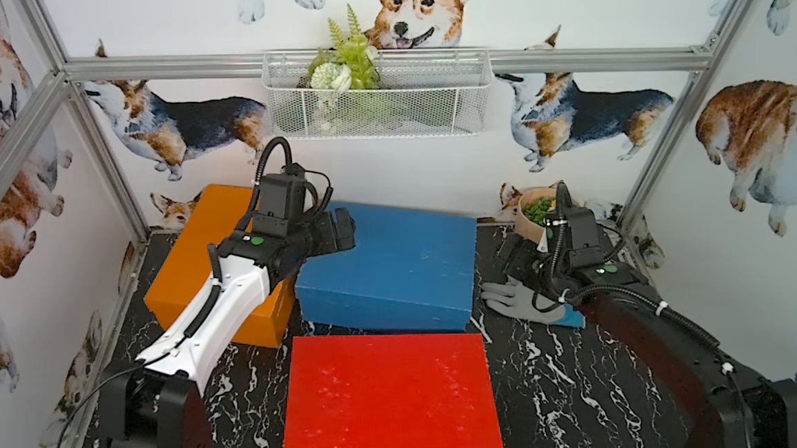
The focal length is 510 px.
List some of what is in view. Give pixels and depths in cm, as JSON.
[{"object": "green artificial fern plant", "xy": [349, 64], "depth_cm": 84.0}]
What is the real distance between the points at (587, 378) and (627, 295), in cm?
45.2
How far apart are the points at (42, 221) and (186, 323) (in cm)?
50.9
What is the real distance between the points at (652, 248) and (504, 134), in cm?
45.1
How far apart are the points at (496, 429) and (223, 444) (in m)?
0.471
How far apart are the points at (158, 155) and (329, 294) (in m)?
0.502
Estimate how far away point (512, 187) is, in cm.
120.8
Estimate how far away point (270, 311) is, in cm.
94.0
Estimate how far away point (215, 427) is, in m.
0.923
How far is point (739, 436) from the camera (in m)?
0.450
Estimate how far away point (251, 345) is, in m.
1.031
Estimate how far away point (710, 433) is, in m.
0.464
